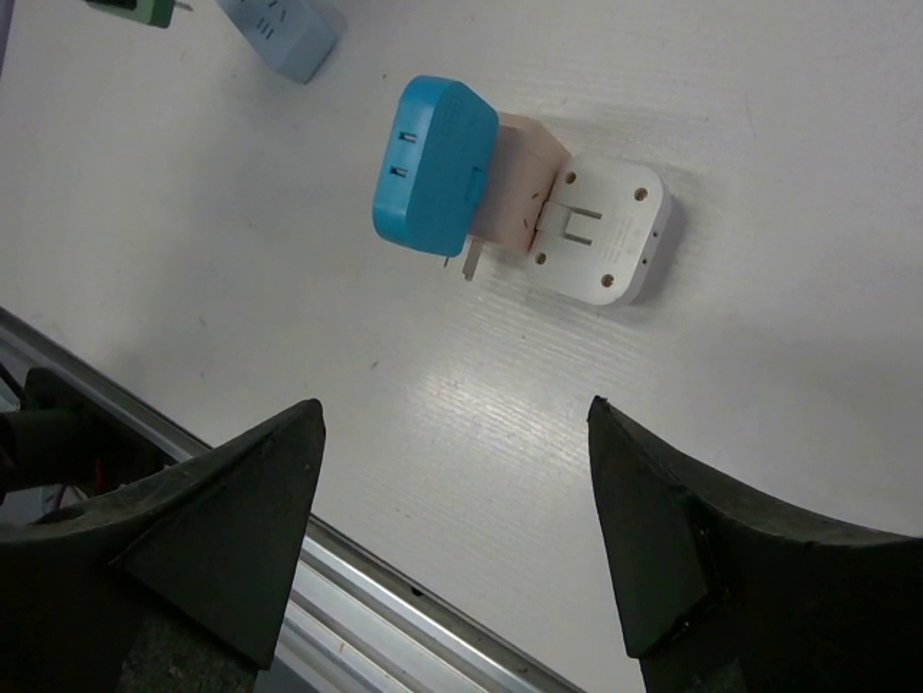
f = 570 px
<question>If the white adapter at column 603, row 217 stays put and the blue adapter at column 443, row 130 is nudged so they separate, which way is the blue adapter at column 443, row 130 nudged, left or right, as the camera sees it?</question>
<answer>Left</answer>
<question>Suppose a leash fixed at the camera lets a toy go as far as the blue adapter at column 443, row 130 at most. Could the toy get to the light blue charger plug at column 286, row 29?</question>
<answer>No</answer>
<question>To avoid crossing, the arm entering from the image's left edge should take which object, the light blue charger plug or the blue adapter at column 443, row 130?</question>
<answer>The light blue charger plug</answer>
<question>Suppose a robot must pull the white adapter at column 603, row 217, not push it, so it ends up further off-centre in the image. Which side of the white adapter at column 603, row 217 should the gripper hold, left or right?</question>
<answer>Right</answer>
<question>Splitting the image down the middle, would the right piece hold less or more of the light blue charger plug than the left piece?</question>
<answer>Less</answer>
<question>Which would a lidar pulse from the camera bounce back from later: the blue adapter at column 443, row 130 or the light blue charger plug?</question>
<answer>The light blue charger plug</answer>
